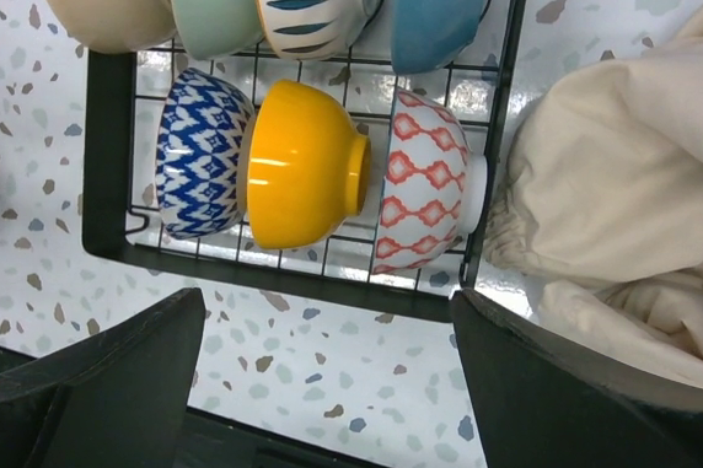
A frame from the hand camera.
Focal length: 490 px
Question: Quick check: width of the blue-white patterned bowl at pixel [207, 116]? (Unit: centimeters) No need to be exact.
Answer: 5 centimeters.

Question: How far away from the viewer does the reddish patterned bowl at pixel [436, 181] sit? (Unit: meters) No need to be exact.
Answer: 0.25 meters.

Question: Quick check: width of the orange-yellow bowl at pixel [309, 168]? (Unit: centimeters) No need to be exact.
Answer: 7 centimeters.

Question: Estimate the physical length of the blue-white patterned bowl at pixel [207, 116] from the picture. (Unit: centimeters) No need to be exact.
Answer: 10 centimeters.

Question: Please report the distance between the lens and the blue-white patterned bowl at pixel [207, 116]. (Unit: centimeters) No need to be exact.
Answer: 29 centimeters.

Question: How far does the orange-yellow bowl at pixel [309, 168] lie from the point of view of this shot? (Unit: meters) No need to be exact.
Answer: 0.27 meters.

